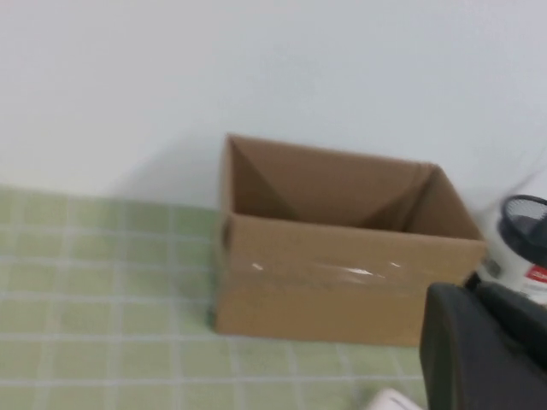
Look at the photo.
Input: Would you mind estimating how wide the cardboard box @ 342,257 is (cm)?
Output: around 20.3 cm
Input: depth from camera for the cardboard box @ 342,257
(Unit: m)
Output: around 0.393 m
